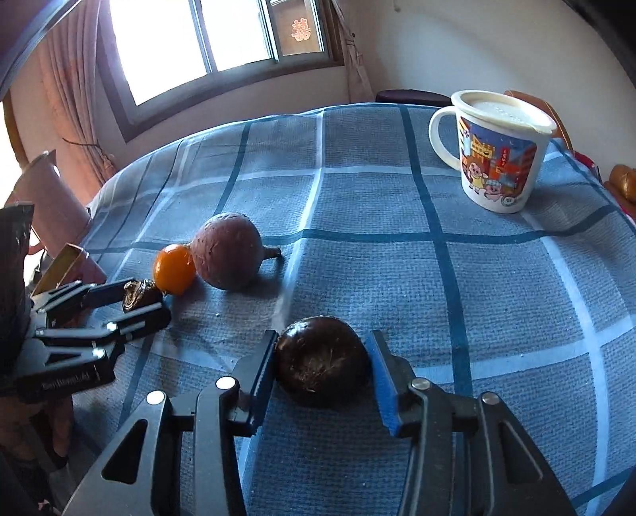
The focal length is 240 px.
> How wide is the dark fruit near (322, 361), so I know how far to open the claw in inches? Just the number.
1.6
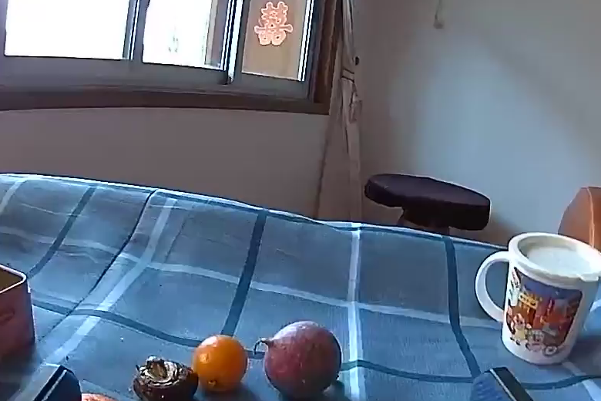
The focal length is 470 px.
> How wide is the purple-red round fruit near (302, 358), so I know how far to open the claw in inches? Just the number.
2.0
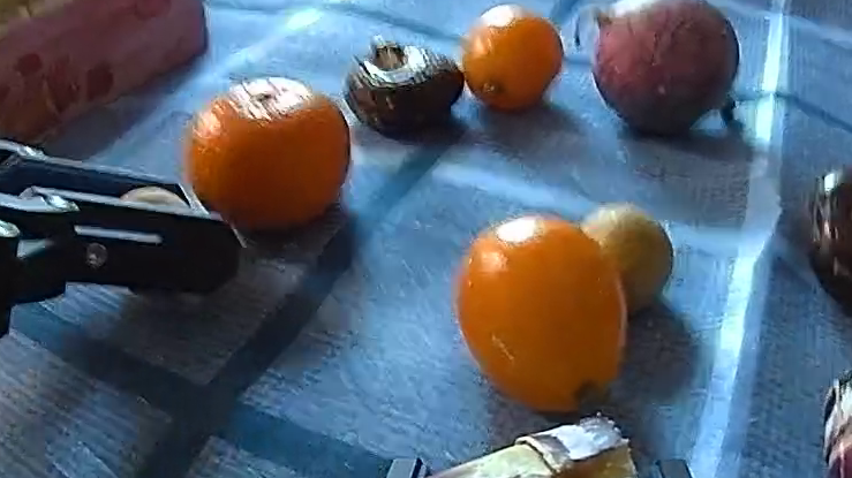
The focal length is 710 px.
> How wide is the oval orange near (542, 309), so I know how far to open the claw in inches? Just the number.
1.3
